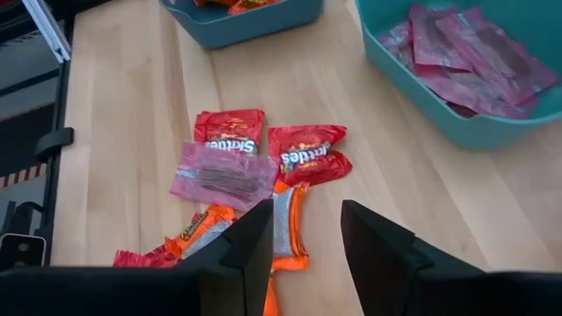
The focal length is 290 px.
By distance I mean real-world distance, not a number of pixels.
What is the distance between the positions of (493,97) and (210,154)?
28.4 centimetres

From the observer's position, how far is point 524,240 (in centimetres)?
23.1

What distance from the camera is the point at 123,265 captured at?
26.4 cm

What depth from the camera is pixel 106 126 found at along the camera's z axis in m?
0.380

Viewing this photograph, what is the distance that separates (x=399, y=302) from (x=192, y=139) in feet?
1.032

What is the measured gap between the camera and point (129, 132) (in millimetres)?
367

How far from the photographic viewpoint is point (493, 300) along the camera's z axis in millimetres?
39

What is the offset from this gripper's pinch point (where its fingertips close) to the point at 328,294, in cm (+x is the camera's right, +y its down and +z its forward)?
(2.9, 10.0, 13.8)

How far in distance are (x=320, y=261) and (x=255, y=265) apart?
0.676ft

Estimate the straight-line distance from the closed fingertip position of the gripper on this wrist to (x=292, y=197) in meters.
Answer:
0.159

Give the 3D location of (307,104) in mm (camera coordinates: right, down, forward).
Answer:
(28, -64, 326)

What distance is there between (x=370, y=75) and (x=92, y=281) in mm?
332

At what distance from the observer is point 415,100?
28.1 cm

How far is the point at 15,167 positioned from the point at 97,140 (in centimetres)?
164.2

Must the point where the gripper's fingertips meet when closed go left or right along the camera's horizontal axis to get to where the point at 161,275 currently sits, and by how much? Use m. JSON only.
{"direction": "left", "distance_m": 0.025}

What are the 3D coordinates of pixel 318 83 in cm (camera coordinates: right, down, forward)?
(4.1, -8.9, 33.3)

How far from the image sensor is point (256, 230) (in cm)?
7.6

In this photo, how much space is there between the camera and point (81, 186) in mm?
350

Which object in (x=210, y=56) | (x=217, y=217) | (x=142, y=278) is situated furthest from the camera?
(x=210, y=56)

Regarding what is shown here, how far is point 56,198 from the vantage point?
351mm

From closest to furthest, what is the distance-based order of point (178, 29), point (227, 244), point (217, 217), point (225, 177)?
point (227, 244) → point (217, 217) → point (225, 177) → point (178, 29)

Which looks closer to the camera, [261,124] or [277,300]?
[277,300]

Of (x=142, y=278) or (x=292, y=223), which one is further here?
(x=292, y=223)

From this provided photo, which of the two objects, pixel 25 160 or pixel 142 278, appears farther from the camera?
pixel 25 160

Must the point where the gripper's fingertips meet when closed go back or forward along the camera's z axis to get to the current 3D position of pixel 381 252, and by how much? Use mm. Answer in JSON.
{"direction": "back", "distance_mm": 37}

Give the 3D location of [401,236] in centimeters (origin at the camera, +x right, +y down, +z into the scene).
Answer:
(3.1, 2.0, 7.4)

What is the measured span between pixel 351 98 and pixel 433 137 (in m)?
0.093
